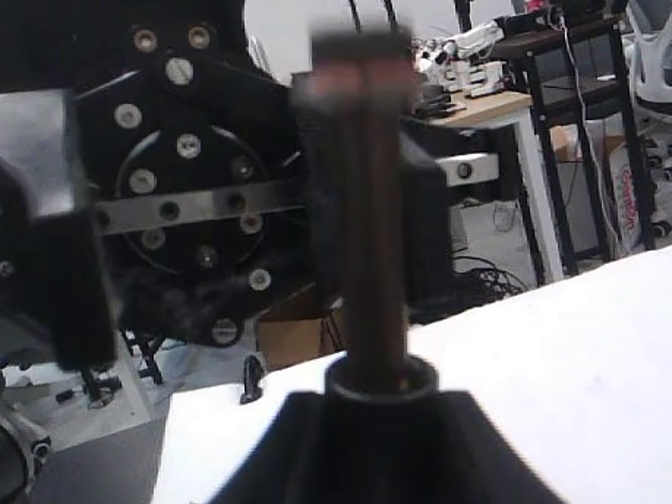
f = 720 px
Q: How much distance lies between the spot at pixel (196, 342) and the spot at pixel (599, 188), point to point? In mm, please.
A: 2105 mm.
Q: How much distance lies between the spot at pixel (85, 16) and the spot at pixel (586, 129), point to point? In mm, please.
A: 2048 mm.
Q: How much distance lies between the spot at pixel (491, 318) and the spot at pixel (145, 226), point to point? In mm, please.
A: 568 mm.
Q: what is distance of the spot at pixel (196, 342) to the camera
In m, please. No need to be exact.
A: 0.18 m.
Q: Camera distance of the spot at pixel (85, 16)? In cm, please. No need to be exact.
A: 19 cm.
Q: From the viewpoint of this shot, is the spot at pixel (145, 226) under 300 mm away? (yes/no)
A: Yes.
